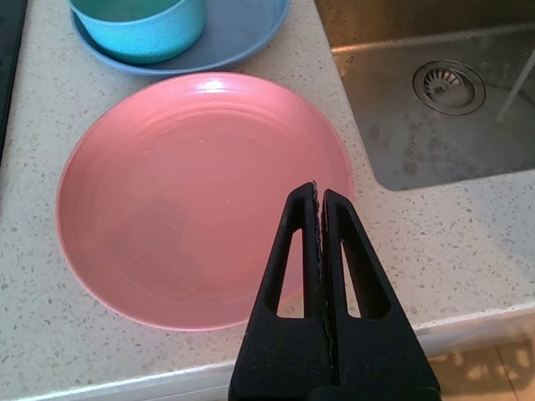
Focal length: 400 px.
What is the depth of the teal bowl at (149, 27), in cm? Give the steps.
Physical span ~ 10.0 cm
Opposite edges: (83, 27), (204, 27)
Span in the image = 204 - 83 = 121 px
Depth = focal length * physical span / span in the image = 400 * 10.0 / 121 = 33.1 cm
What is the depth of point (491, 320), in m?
0.27
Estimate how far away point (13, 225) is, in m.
0.29
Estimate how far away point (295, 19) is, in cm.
40.1
